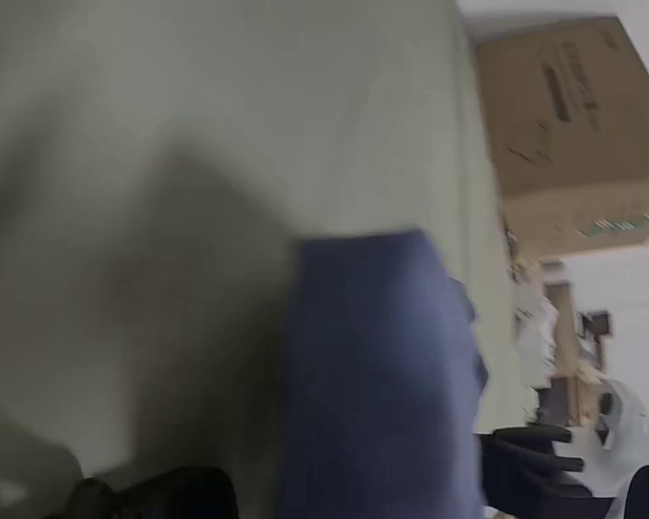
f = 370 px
[request] Depth order question: does the surface at <630, 205> come after the surface at <588, 453> going away from the camera?
[reply] Yes
[request] From the camera's point of view, is the surface at <528, 176> more than 10 inches away?
[reply] Yes
[request] Do you think the surface at <538, 242> or the surface at <572, 291> is closer to the camera?
[reply] surface at <538, 242>
[request] How far is the surface at <604, 196> from where the picture was taken? [inches] Number only.
[reply] 27.4
[request] What's the camera depth reading for the surface at <469, 218>? [inches] Number only.
[reply] 15.5
[request] Find the distance between the surface at <572, 291> and the surface at <538, 242>. [inches] Number only.
[reply] 35.0
